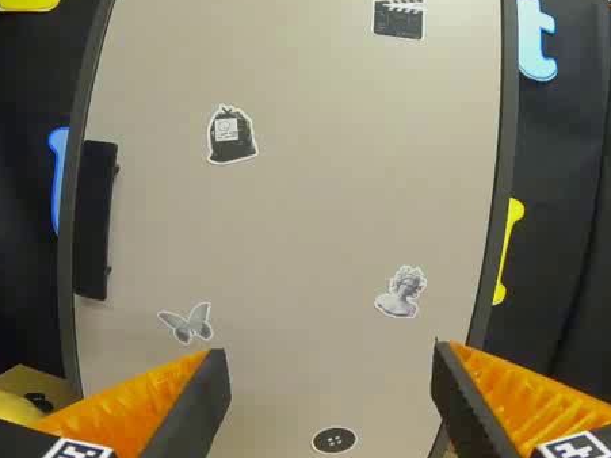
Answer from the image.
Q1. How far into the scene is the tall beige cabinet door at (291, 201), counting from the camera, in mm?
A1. I'd say 352 mm.

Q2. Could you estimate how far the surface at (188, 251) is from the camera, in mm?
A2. I'd estimate 356 mm.

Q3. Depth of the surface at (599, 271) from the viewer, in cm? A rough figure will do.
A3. I'd estimate 107 cm.

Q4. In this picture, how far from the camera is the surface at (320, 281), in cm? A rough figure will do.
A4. 36 cm from the camera.

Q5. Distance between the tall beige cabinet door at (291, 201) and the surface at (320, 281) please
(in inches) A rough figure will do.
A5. Estimated: 3 in.

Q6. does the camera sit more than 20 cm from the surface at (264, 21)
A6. Yes

